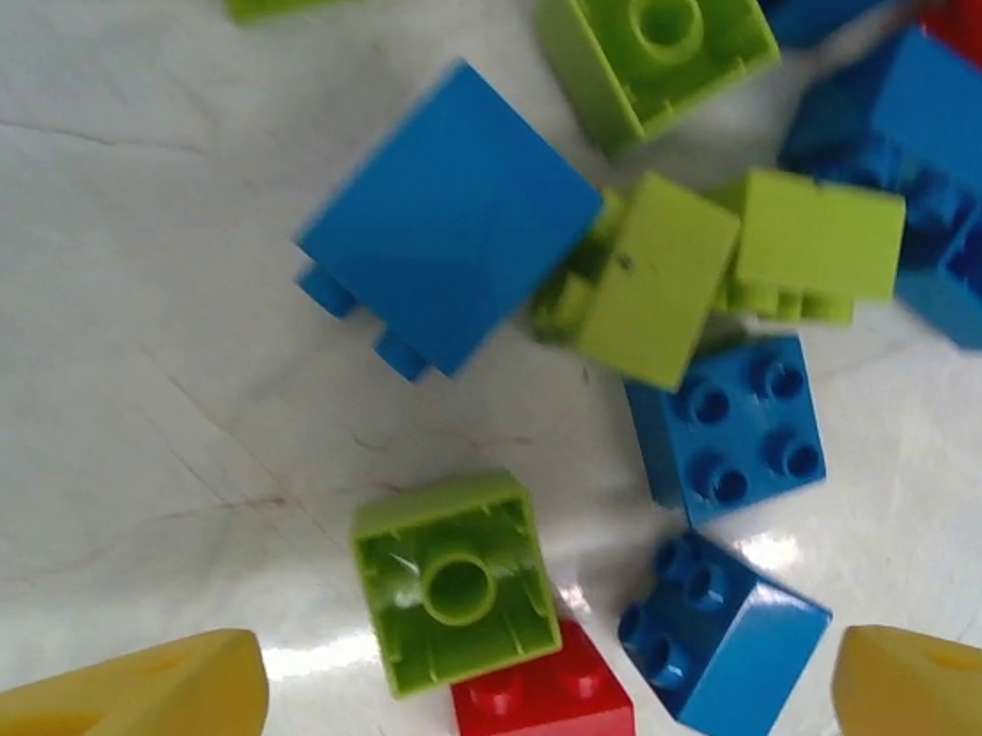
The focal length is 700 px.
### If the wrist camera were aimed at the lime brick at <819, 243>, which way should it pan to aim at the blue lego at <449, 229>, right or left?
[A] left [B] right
A

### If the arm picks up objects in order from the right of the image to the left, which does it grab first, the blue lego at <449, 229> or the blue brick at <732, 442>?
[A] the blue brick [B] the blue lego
A

